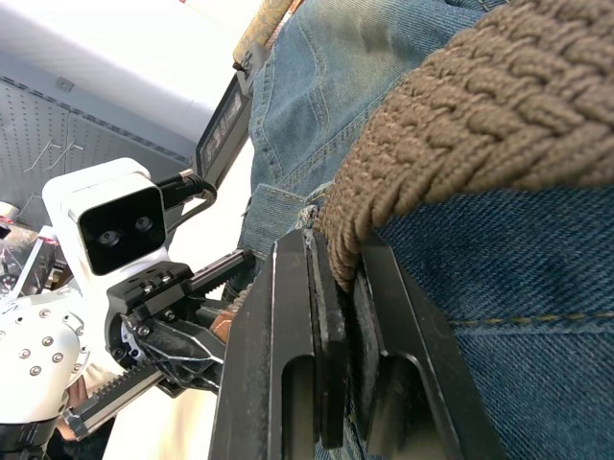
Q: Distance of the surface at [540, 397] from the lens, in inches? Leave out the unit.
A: 3.3
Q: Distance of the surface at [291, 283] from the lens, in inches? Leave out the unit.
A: 2.6
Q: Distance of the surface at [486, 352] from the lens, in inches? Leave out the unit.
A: 3.6
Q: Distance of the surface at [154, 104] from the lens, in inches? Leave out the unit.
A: 35.9
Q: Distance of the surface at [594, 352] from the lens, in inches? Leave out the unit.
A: 3.0
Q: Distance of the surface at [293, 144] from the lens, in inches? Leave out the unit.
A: 11.9
